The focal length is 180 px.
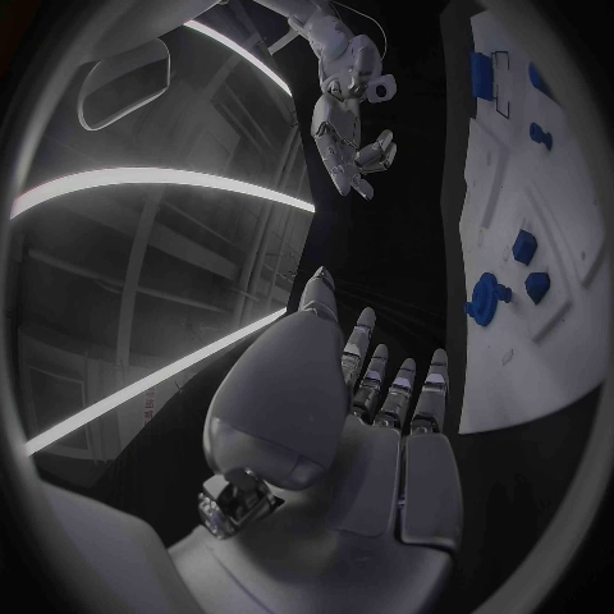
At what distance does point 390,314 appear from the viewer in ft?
3.596

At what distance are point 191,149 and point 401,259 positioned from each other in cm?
250.1

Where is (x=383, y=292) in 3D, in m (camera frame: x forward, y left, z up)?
(1.174, -0.523, 0.091)

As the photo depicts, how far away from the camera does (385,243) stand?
1244mm

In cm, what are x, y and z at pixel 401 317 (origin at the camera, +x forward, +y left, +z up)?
(104.4, -59.5, -5.0)

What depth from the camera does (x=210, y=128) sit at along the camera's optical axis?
1.586 m

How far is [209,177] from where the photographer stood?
1.201 meters

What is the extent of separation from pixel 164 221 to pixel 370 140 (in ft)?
7.115

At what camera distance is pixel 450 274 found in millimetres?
340

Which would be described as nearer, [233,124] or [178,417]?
[178,417]

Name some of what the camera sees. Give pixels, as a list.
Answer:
- palm (384, 475)

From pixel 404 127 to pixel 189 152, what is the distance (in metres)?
2.280

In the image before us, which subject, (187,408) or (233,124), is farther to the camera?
(233,124)

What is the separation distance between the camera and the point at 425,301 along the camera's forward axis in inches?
38.12

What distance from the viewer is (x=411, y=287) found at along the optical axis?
1.051 meters

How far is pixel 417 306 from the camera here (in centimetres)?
99.5

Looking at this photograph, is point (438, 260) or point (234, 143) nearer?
point (438, 260)

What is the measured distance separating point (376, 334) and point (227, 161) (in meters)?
2.550
